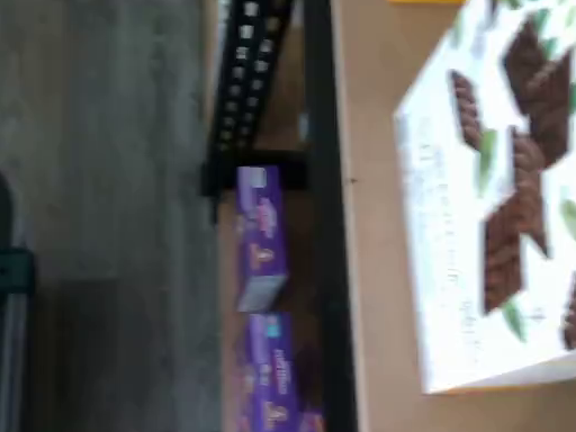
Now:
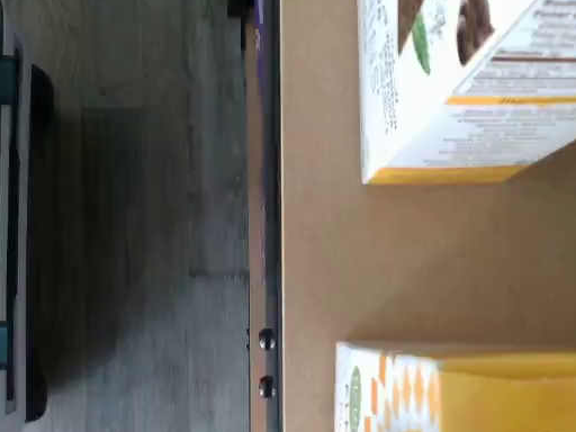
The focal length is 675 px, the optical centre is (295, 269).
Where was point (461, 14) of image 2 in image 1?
[566, 320]
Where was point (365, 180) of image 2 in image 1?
[428, 390]
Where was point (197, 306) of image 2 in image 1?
out of view
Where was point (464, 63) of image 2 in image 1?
[569, 349]
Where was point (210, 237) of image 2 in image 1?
[183, 401]
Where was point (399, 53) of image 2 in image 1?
[484, 316]
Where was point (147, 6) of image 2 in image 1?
[124, 186]
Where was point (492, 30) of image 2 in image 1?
out of view
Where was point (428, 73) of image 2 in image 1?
[523, 342]
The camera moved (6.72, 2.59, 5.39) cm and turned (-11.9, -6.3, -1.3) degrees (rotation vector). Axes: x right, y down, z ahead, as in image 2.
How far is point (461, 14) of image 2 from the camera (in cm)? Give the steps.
In image 1: (566, 320)
Lens distortion: small
With the camera's turn undone = (566, 320) rotated by (11.9, 6.3, 1.3) degrees = (659, 185)
Parallax in x = 659 - 461 = 198 px
Pixels from centre = 659 - 295 = 364 px
Depth = (focal length * move right - pixels from centre * move ahead) / parallax = (675 * 6.72 - 364 * 5.39) / 198 = (4536 - 1961.96) / 198 = 2574.04 / 198 = 13.0 cm
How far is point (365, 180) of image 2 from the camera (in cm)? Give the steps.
In image 1: (428, 390)
Lens distortion: small
With the camera's turn undone = (428, 390) rotated by (11.9, 6.3, 1.3) degrees = (503, 254)
Parallax in x = 503 - 365 = 138 px
Pixels from centre = 503 - 295 = 208 px
Depth = (focal length * move right - pixels from centre * move ahead) / parallax = (675 * 6.72 - 208 * 5.39) / 138 = (4536 - 1121.12) / 138 = 3414.88 / 138 = 24.7 cm
